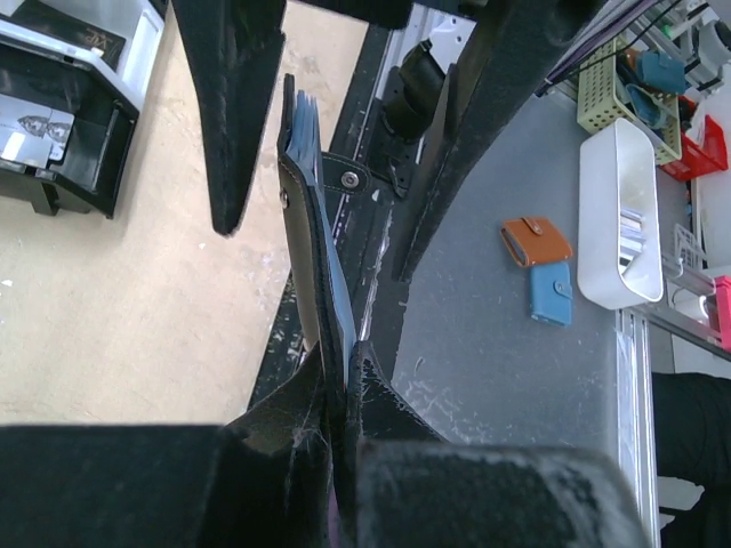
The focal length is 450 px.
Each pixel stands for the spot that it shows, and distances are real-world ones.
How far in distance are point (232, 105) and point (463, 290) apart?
1.728ft

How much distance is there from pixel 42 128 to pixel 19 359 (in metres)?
0.216

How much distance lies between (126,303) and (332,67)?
0.420m

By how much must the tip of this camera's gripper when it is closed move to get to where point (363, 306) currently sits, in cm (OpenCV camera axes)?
(-0.1, 0.9, 37.9)

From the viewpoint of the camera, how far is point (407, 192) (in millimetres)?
603

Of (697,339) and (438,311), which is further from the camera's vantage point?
(697,339)

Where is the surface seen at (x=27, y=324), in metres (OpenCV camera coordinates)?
(-0.294, 0.040, 0.376)

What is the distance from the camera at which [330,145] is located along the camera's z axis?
1.906 feet

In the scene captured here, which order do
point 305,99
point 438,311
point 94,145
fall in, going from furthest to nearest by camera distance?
point 438,311, point 94,145, point 305,99

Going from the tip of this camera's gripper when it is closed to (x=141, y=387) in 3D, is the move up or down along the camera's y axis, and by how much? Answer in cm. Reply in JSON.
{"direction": "down", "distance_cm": 7.5}

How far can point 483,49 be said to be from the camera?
0.315 ft

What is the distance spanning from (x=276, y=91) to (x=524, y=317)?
1.509ft

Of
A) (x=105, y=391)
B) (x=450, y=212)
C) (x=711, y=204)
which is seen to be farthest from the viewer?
(x=711, y=204)

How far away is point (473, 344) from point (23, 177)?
0.502 m

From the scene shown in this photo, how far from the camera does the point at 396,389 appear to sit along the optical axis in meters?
0.515

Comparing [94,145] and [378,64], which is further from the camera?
[378,64]

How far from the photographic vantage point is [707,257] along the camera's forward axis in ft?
8.419

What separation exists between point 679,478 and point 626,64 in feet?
2.793

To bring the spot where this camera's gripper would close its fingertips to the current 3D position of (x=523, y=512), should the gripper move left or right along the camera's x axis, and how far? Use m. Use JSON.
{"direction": "right", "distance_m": 0.019}

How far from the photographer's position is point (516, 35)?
8.9 cm

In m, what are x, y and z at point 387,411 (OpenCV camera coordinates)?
(0.003, 0.026, 0.088)

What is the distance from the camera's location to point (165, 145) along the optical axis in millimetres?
477

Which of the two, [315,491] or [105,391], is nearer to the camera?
[315,491]

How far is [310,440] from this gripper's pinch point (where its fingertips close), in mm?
77

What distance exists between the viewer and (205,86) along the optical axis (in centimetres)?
10.2

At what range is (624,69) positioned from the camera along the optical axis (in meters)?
0.864

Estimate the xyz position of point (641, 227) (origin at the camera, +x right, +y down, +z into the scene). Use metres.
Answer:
(0.460, -0.086, 0.751)
